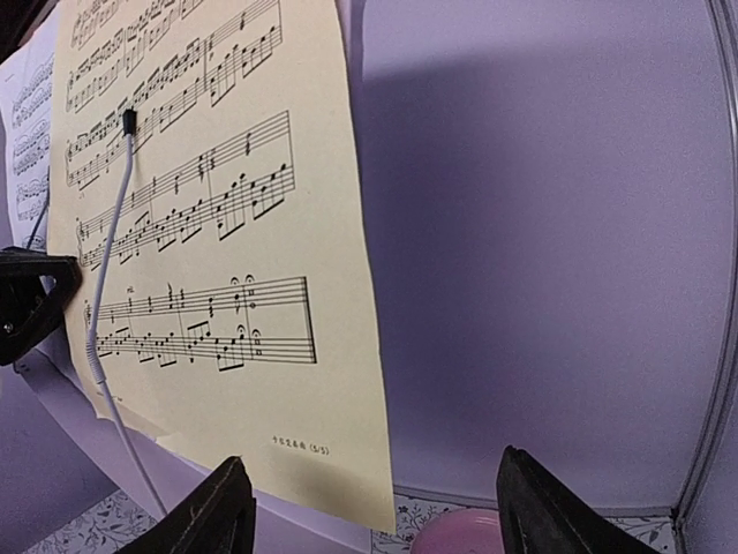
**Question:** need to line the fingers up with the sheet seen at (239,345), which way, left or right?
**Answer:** left

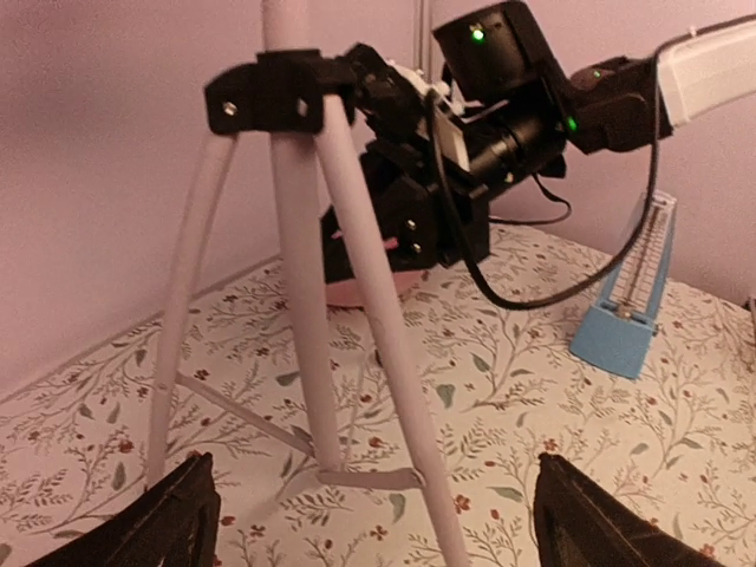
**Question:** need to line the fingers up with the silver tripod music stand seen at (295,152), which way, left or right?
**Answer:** left

